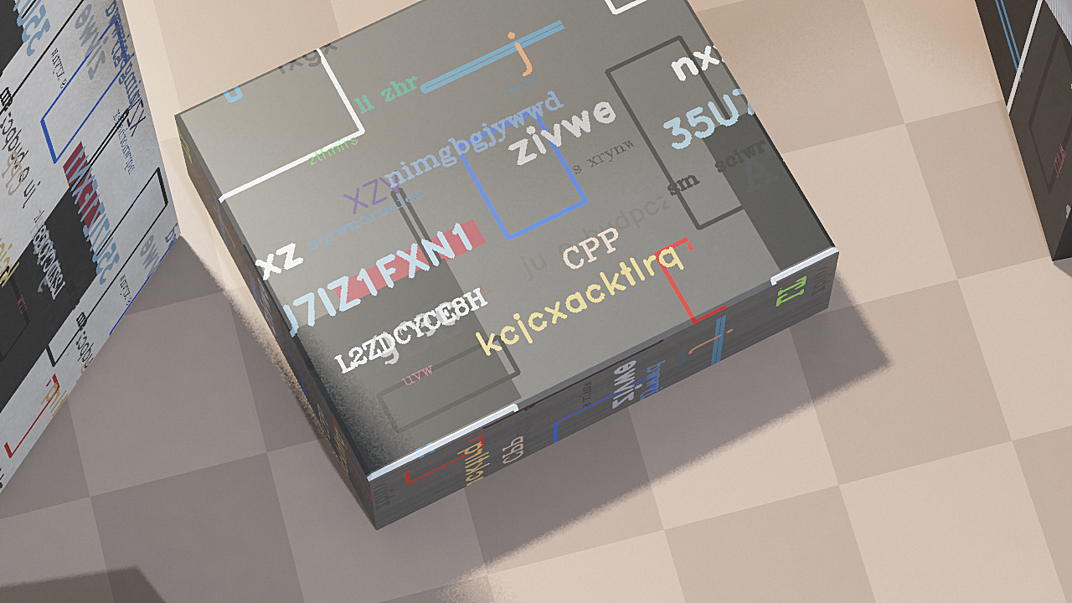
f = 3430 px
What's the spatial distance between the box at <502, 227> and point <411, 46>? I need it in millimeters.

36

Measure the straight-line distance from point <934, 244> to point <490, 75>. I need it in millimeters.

81

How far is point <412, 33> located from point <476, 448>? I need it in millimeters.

71

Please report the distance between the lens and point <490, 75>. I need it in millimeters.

564

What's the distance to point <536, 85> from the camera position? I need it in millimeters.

564

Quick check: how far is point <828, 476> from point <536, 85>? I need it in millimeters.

80

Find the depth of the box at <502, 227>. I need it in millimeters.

554

